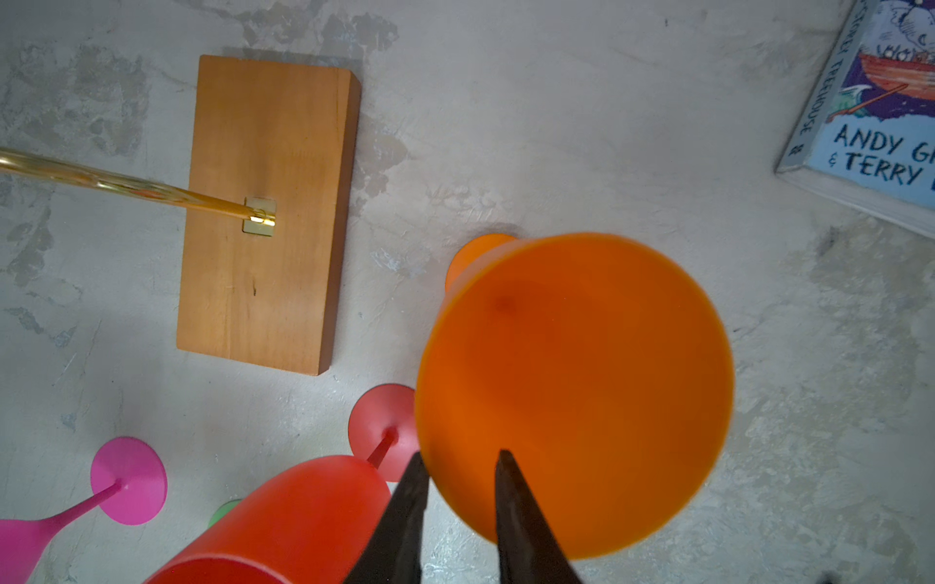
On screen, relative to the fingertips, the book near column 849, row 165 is higher.
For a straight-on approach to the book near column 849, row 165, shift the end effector 23.8cm right and 6.1cm up.
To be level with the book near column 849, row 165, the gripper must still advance 15.3cm.
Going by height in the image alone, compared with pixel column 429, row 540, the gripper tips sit higher.
